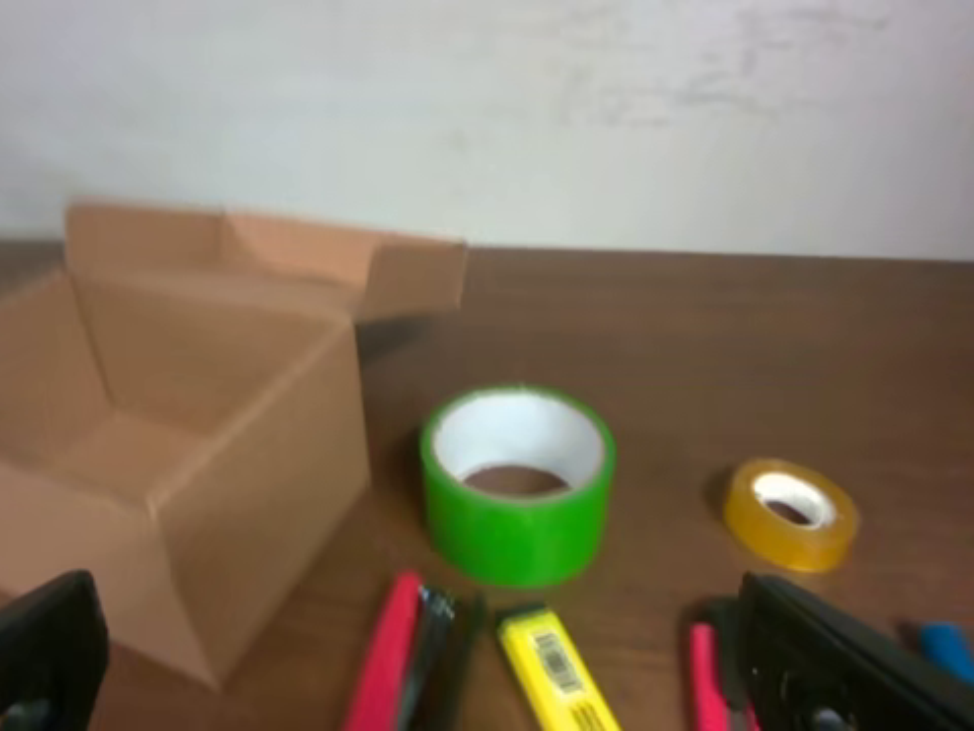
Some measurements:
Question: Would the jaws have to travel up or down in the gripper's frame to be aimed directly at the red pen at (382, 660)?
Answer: down

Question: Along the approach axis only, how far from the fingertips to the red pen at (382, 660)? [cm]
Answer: 10.8 cm

